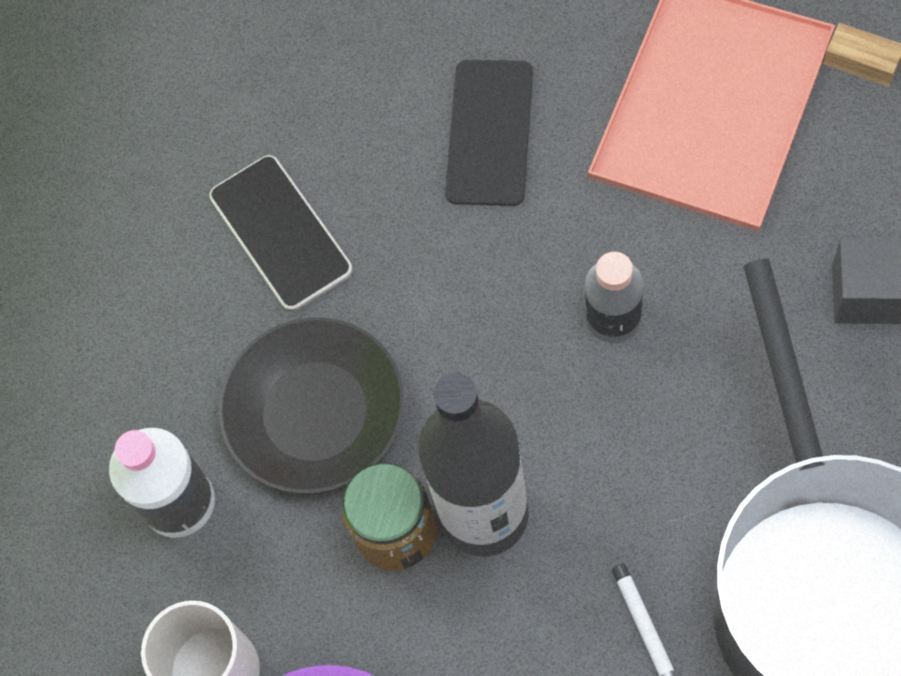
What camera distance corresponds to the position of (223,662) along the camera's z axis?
4.533ft

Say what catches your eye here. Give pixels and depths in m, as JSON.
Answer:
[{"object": "plate", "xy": [311, 405], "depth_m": 1.463}]

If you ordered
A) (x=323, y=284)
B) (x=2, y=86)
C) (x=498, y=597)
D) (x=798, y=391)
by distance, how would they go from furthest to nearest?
1. (x=2, y=86)
2. (x=323, y=284)
3. (x=498, y=597)
4. (x=798, y=391)

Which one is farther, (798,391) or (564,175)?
(564,175)

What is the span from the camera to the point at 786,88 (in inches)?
60.74

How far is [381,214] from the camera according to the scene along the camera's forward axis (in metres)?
1.53

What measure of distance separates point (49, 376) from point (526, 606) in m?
0.49

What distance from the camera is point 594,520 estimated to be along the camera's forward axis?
140.4 centimetres

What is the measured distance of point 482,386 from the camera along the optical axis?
1.46 meters

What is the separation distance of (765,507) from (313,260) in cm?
46.8

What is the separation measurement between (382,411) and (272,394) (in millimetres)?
103

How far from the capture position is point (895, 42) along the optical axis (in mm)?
1528

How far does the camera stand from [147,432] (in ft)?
4.42

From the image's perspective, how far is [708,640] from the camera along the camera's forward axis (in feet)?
4.45

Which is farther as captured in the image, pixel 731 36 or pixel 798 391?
pixel 731 36

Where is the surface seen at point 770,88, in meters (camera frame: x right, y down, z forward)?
(0.301, -0.235, 1.544)

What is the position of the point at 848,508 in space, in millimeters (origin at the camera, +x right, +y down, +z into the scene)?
(337, 144, 1385)

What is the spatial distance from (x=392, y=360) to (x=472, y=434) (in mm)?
284
